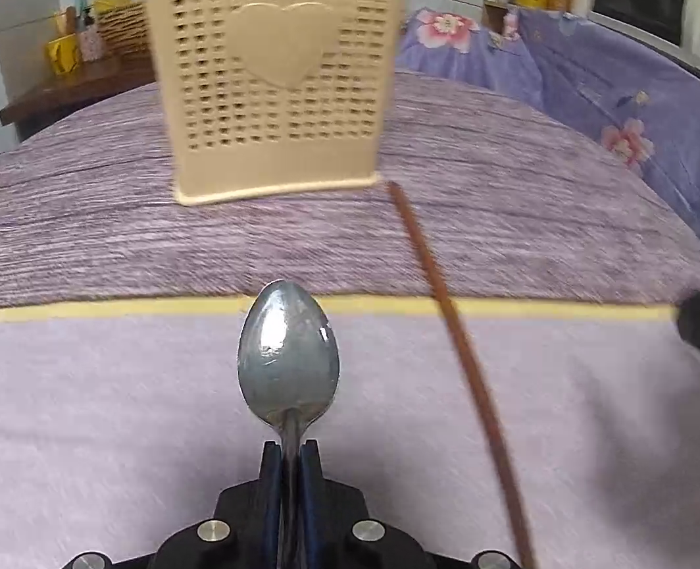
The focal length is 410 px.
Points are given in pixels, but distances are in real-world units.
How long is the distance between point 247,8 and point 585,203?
0.29 metres

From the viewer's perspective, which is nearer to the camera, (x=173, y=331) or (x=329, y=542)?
(x=329, y=542)

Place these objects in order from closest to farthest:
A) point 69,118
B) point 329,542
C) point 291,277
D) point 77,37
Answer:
point 329,542 < point 291,277 < point 69,118 < point 77,37

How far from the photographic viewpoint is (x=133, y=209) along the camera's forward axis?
22.3cm

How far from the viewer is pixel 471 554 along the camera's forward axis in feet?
0.33

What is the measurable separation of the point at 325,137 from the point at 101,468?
20.6 centimetres

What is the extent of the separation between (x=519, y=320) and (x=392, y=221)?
9.1 cm

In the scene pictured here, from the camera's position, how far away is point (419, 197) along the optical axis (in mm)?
257

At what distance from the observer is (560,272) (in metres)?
0.22

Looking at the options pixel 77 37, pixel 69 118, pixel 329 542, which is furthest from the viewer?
pixel 77 37

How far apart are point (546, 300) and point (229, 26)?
211mm

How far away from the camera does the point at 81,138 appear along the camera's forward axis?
0.32 m

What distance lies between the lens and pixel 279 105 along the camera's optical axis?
8.10 inches

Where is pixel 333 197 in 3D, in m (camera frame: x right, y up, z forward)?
(-0.009, 0.054, 0.245)

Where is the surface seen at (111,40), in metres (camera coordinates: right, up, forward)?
(-0.458, 0.539, 0.621)

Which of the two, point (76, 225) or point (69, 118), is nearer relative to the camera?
point (76, 225)

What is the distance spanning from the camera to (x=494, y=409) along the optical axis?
0.14 metres

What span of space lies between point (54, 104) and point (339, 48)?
0.72m

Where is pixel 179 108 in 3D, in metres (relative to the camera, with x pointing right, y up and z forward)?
(-0.085, 0.097, 0.187)

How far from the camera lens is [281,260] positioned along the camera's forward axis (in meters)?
0.20

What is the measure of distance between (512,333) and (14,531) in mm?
218

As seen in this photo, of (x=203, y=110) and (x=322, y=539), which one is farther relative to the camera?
(x=203, y=110)

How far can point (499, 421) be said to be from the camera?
140mm
